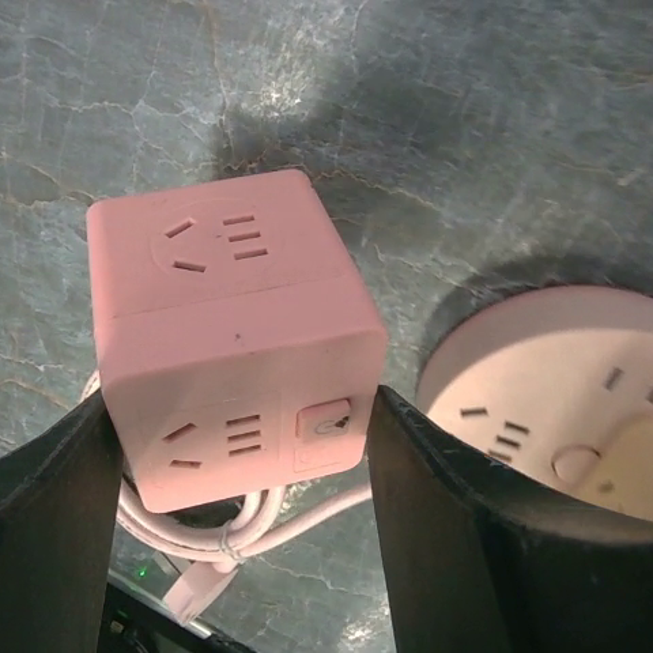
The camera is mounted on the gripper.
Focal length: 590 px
Q1. Would a 10 cm slot accommodate the pink square block at (238, 327) widthwise?
A1. yes

Q2. distance camera the pink square block at (238, 327)
A2. 11.7 cm

Q3. What is the distance between the camera and the socket at (574, 359)?
A3. 16.9 cm

